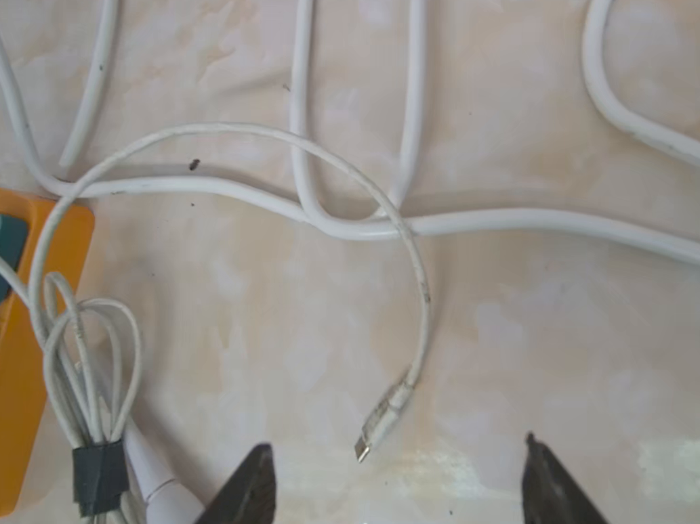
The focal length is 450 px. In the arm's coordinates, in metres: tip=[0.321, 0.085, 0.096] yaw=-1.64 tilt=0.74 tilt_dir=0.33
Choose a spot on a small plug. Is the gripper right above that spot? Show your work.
Small plug: pixel (387, 416)
Where the gripper would land: (472, 409)
Error right in the image ~ -0.033 m
Error up in the image ~ -0.004 m
Image right, in the arm's axes = (cos(yaw), sin(yaw)) = (cos(-1.64), sin(-1.64)) = (-0.069, -0.998)
Image up, in the arm's axes = (-sin(yaw), cos(yaw)) = (0.998, -0.069)
Move = error right * image right + error up * image up = -0.033 * (-0.069, -0.998) + (-0.004) * (0.998, -0.069) = (-0.002, 0.033) m
Goal = tip + move = (0.321, 0.085) + (-0.002, 0.033) = (0.319, 0.118) m
Length of the move = sqrt((-0.002)**2 + 0.033**2) = 0.033 m
Lined up (within 0.02 m)? 0.033 >= 0.02, so no
